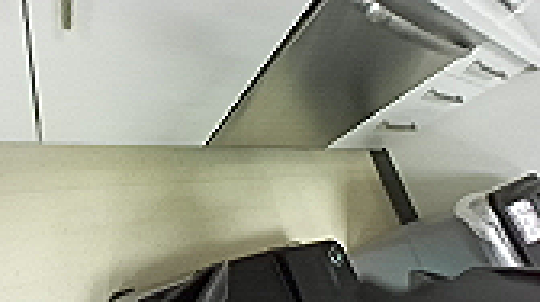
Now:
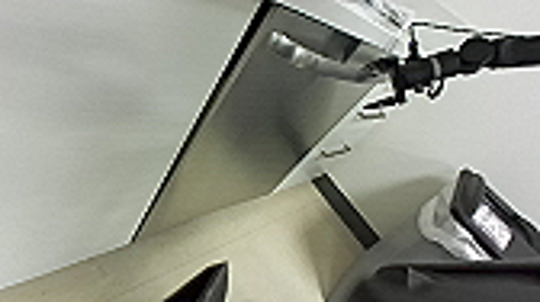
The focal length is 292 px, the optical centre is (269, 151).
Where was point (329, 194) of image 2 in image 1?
[383, 169]
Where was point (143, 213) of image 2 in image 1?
[217, 123]
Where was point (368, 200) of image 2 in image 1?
[419, 183]
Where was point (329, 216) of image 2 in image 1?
[376, 188]
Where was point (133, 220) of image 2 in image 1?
[209, 125]
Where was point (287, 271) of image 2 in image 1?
[321, 216]
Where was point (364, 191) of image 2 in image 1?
[419, 174]
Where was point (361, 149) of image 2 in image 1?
[429, 132]
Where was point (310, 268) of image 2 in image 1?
[342, 222]
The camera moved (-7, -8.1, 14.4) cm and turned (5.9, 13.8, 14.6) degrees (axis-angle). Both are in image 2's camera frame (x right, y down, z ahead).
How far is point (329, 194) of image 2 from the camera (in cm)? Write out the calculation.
In image 1: (383, 169)
Lens distortion: small
Corrected for the turn = (383, 169) rotated by (-5.9, -13.8, -14.6) degrees = (313, 178)
Disparity in x = 313 − 329 = -16 px
Pixels from centre = 313 − 269 = 44 px
Depth = (focal length × move right − pixels from centre × move ahead) ÷ disparity = (292 × (-7) − 44 × 14.4) ÷ (-16) = (-2044 − 633.6) ÷ (-16) = -2677.6 ÷ (-16) = 167.3 cm
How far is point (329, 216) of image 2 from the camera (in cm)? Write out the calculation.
In image 1: (376, 188)
Lens distortion: small
Corrected for the turn = (376, 188) rotated by (-5.9, -13.8, -14.6) degrees = (312, 197)
Disparity in y = 197 − 216 = -19 px
Pixels from centre = 197 − 151 = 46 px
Depth = (focal length × move down − pixels from centre × move ahead) ÷ disparity = (292 × (-8.1) − 46 × 14.4) ÷ (-19) = (-2365.2 − 662.4) ÷ (-19) = -3027.6 ÷ (-19) = 159.3 cm
